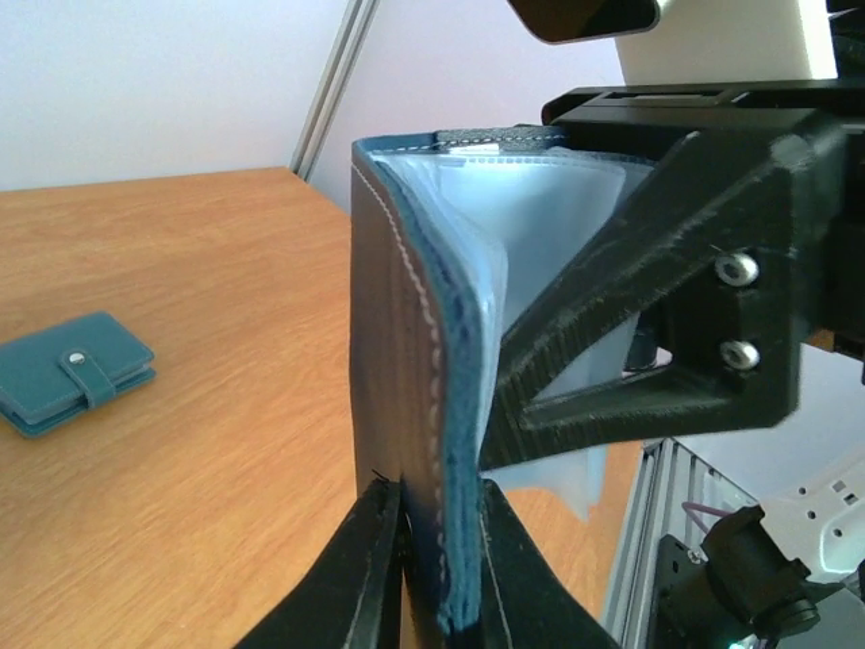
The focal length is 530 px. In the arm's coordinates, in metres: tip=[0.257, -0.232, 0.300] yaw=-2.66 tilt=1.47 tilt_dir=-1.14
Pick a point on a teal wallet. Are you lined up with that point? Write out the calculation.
Teal wallet: pixel (61, 371)
Spot straight below the gripper: below the picture
Gap right in the picture ≈ -0.179 m
Gap up in the picture ≈ 0.237 m
Picture right, in the arm's axes = (cos(yaw), sin(yaw)) = (cos(-2.66), sin(-2.66)) = (-0.886, -0.463)
Picture up, in the arm's axes = (-sin(yaw), cos(yaw)) = (0.463, -0.886)
Move = gap right × picture right + gap up × picture up = -0.179 × (-0.886, -0.463) + 0.237 × (0.463, -0.886) = (0.268, -0.127) m
Target = tip + move = (0.257, -0.232) + (0.268, -0.127) = (0.525, -0.359) m
Length of the move = √(0.268² + (-0.127)²) = 0.297 m
Lined up (within 0.02 m)? 0.297 ≥ 0.02, so no
